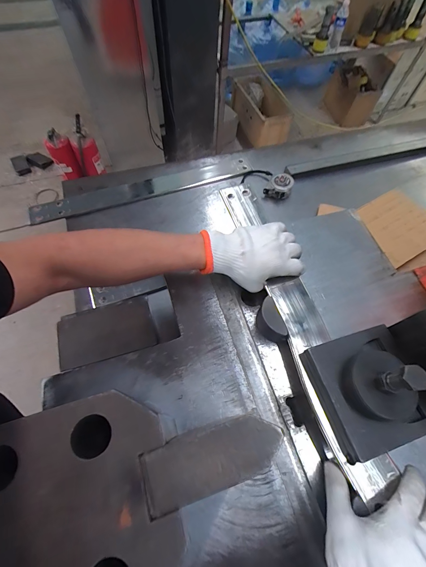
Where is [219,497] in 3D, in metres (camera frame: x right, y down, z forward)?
(0.007, 0.246, 0.318)

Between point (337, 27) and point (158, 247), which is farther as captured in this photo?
point (337, 27)

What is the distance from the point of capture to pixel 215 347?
397 mm

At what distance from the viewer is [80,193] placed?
2.316 ft

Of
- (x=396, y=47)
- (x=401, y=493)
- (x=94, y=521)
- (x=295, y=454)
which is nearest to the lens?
(x=94, y=521)

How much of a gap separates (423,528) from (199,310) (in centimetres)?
33.3

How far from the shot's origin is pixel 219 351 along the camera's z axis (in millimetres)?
394

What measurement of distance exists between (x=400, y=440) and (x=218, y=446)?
0.238 m

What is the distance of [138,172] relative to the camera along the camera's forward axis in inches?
28.58

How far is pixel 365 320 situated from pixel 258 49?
2.488 metres

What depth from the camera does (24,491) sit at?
187 mm

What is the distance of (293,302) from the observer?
1.316 ft

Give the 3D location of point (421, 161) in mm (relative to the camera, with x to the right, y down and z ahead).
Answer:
(615, -360, 817)

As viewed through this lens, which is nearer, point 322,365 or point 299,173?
point 322,365

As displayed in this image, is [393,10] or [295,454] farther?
[393,10]

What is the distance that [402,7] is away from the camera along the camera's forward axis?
166.2 cm

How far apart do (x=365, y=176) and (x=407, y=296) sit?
18.63 inches

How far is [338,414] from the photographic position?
1.047 feet

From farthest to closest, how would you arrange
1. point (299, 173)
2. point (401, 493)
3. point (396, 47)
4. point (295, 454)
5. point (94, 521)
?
1. point (396, 47)
2. point (299, 173)
3. point (295, 454)
4. point (401, 493)
5. point (94, 521)

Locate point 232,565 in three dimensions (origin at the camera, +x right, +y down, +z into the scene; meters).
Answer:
(0.021, 0.298, 0.293)

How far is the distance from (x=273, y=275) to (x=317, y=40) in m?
1.902

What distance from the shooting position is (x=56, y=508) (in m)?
0.185

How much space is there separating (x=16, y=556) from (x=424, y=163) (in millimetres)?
1111
